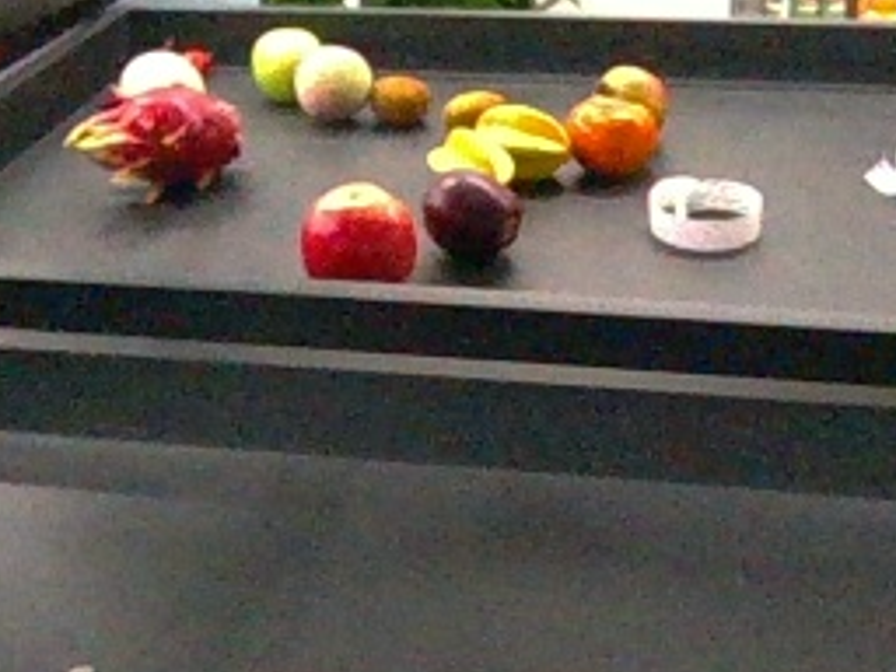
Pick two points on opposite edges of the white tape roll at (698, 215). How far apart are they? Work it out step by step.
Actual span ≈ 9.3 cm
Opposite edges: (652, 213), (761, 213)
Span in the image = 761 − 652 = 109 px
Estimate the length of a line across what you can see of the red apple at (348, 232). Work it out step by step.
Actual span ≈ 8.7 cm
Opposite edges: (302, 232), (414, 232)
Span in the image = 414 − 302 = 112 px
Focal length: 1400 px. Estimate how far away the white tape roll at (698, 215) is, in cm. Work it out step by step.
Distance from the camera = focal length × actual span ÷ span in the image = 1400 × 9.3 ÷ 109 = 119.4 cm
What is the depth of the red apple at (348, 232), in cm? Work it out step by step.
Distance from the camera = focal length × actual span ÷ span in the image = 1400 × 8.7 ÷ 112 = 108.7 cm
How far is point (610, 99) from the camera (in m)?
1.327
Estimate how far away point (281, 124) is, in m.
1.449
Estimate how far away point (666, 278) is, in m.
1.128
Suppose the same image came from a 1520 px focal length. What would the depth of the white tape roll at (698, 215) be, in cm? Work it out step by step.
Distance from the camera = focal length × actual span ÷ span in the image = 1520 × 9.3 ÷ 109 = 129.7 cm
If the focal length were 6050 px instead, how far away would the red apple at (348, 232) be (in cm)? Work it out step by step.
Distance from the camera = focal length × actual span ÷ span in the image = 6050 × 8.7 ÷ 112 = 470.0 cm
